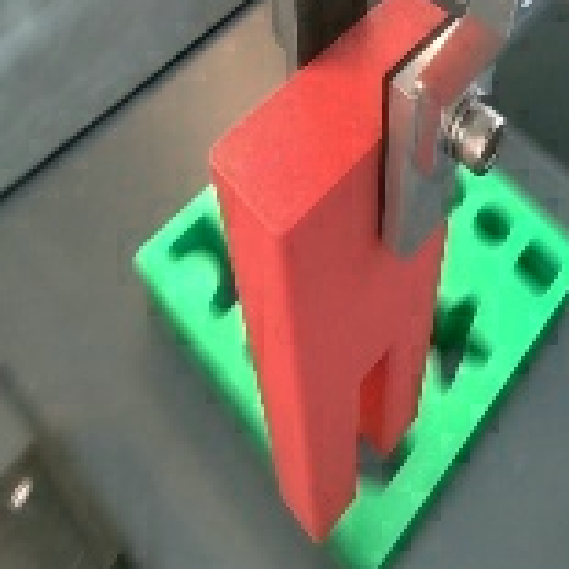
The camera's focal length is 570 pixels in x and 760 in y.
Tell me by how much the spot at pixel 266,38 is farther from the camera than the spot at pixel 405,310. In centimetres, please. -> 38.8cm
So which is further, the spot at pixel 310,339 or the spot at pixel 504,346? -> The spot at pixel 504,346
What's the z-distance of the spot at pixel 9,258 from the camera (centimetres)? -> 48.0cm
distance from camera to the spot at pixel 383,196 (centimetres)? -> 14.3cm
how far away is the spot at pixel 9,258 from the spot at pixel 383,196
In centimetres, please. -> 41.6cm
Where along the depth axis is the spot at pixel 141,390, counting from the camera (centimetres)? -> 42.3cm
